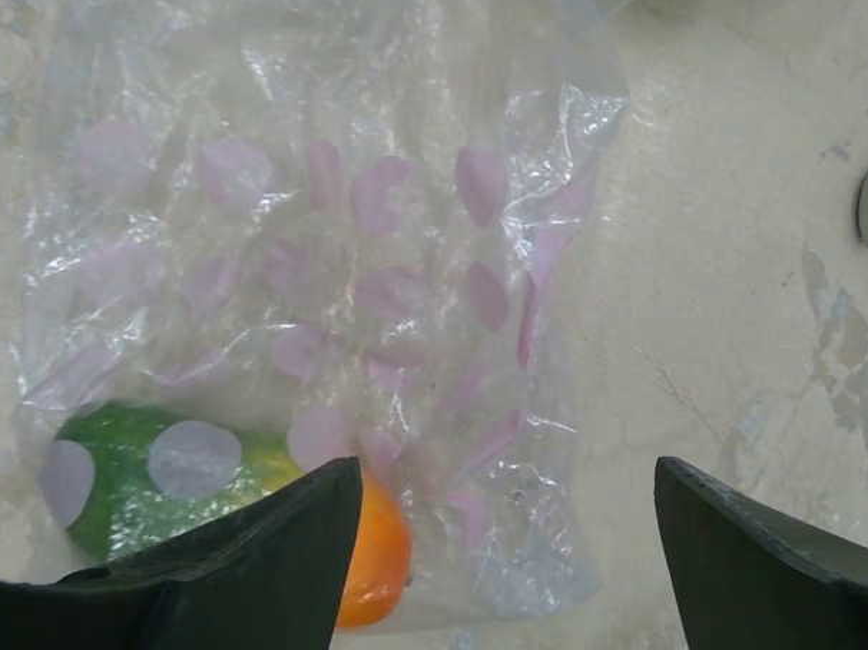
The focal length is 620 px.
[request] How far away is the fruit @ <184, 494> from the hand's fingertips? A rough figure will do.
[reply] Roughly 105 mm.
